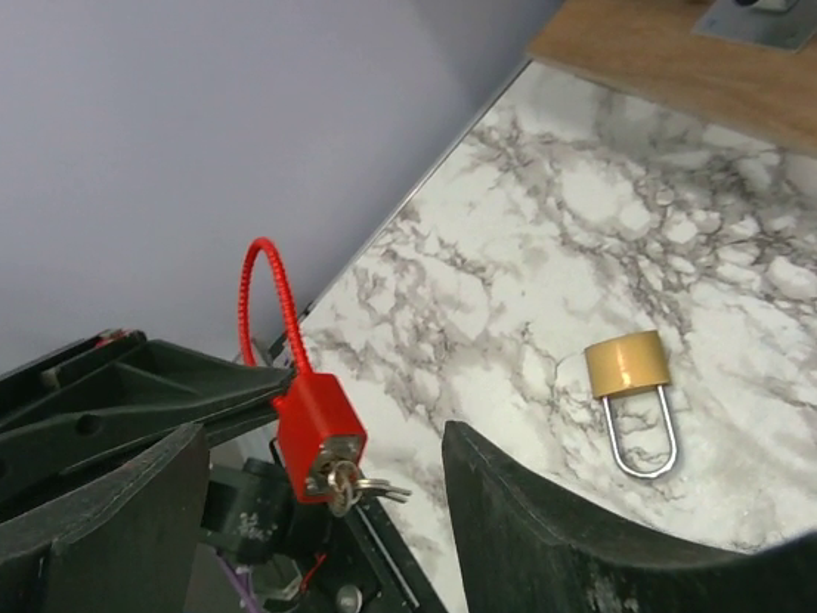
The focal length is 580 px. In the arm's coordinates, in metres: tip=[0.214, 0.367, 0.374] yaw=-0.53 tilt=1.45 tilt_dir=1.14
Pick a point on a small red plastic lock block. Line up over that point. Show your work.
Small red plastic lock block: pixel (322, 432)
Going straight down, the gripper lands at: (660, 598)
Error right in the image ≈ -0.020 m
Error up in the image ≈ 0.014 m
Image right, in the arm's axes = (cos(yaw), sin(yaw)) = (cos(-0.53), sin(-0.53)) = (0.863, -0.506)
Image up, in the arm's axes = (-sin(yaw), cos(yaw)) = (0.506, 0.863)
Move = error right × image right + error up × image up = -0.020 × (0.863, -0.506) + 0.014 × (0.506, 0.863) = (-0.010, 0.022) m
New position = tip + move = (0.214, 0.367) + (-0.010, 0.022) = (0.204, 0.389) m
Length of the move = √((-0.010)² + 0.022²) = 0.024 m
Lined up before the move (within 0.02 m)? 0.024 ≥ 0.02, so no
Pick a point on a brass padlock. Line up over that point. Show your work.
Brass padlock: pixel (628, 365)
Going straight down, the gripper lands at: (660, 598)
Error right in the image ≈ 0.025 m (measured parallel to the ground, though from here the point appears left of the landing spot)
Error up in the image ≈ 0.165 m
Image right, in the arm's axes = (cos(yaw), sin(yaw)) = (cos(-0.53), sin(-0.53)) = (0.863, -0.506)
Image up, in the arm's axes = (-sin(yaw), cos(yaw)) = (0.506, 0.863)
Move = error right × image right + error up × image up = 0.025 × (0.863, -0.506) + 0.165 × (0.506, 0.863) = (0.105, 0.130) m
New position = tip + move = (0.214, 0.367) + (0.105, 0.130) = (0.319, 0.497) m
Length of the move = √(0.105² + 0.130²) = 0.167 m
Lined up before the move (within 0.02 m)? 0.167 ≥ 0.02, so no
